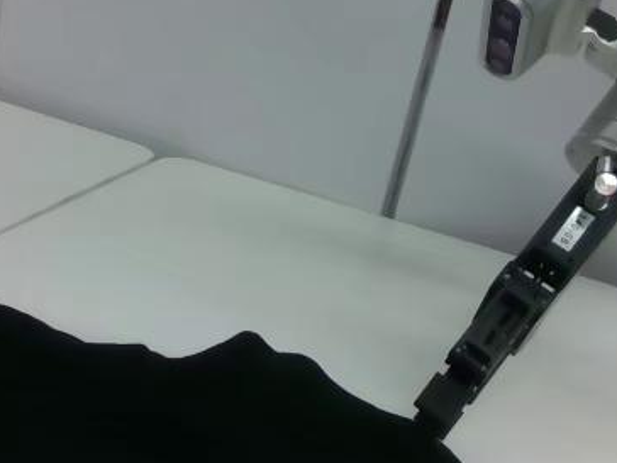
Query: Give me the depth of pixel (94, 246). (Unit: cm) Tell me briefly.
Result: Roughly 66 centimeters from the viewpoint.
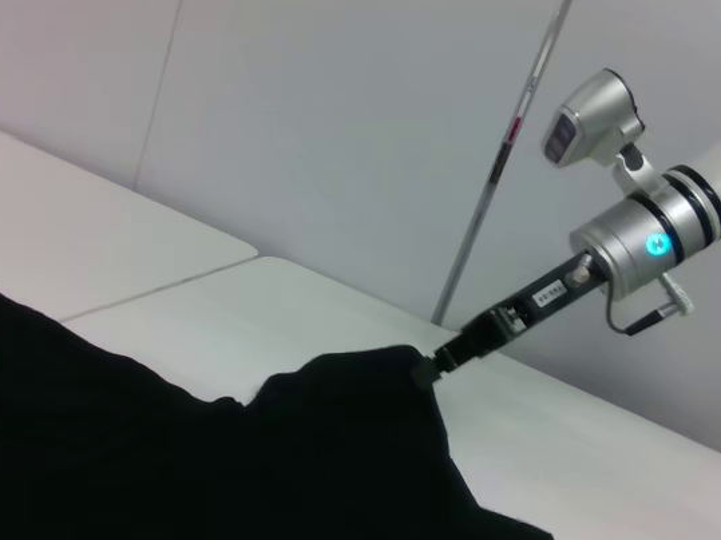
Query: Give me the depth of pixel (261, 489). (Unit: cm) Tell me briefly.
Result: Roughly 43 centimeters from the viewpoint.
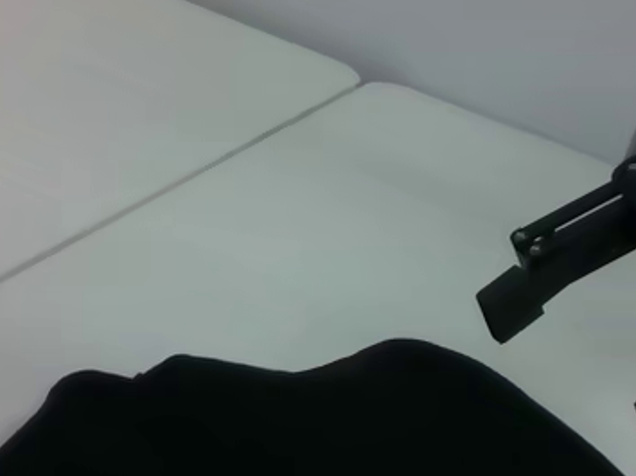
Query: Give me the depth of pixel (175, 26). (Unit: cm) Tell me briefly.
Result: Roughly 84 centimeters from the viewpoint.
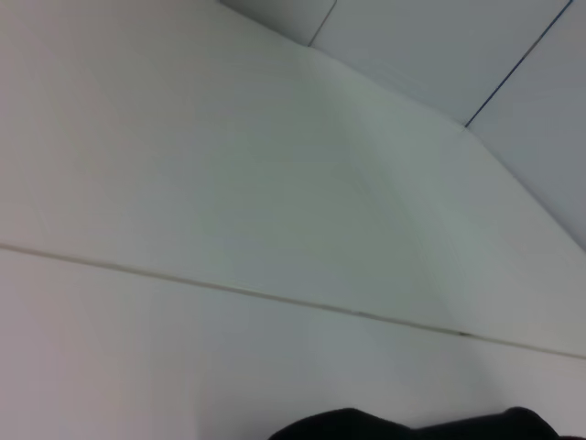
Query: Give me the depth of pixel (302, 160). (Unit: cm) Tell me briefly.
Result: Roughly 53 centimeters from the viewpoint.
